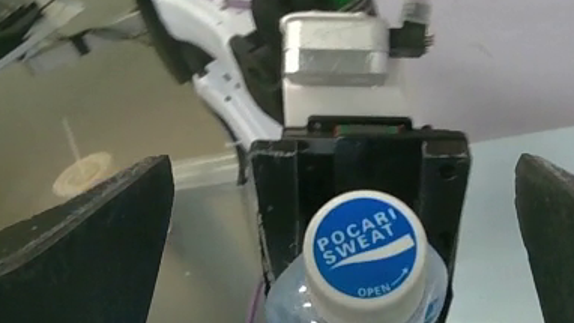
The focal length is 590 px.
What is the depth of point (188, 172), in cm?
103.7
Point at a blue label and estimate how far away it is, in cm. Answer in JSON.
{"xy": [365, 248], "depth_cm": 14.9}
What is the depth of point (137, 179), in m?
0.125
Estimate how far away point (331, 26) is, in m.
0.248
